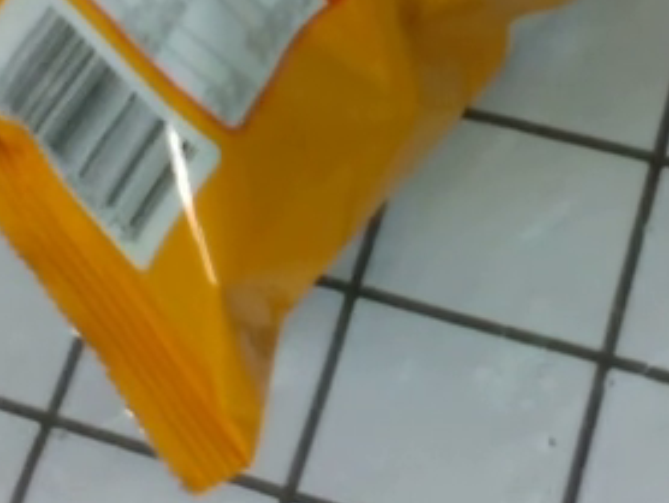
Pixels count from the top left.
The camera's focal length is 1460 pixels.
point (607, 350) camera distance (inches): 10.3
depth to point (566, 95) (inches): 10.8
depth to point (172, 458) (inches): 8.7
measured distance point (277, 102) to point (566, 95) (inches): 3.1
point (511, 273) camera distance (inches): 10.5
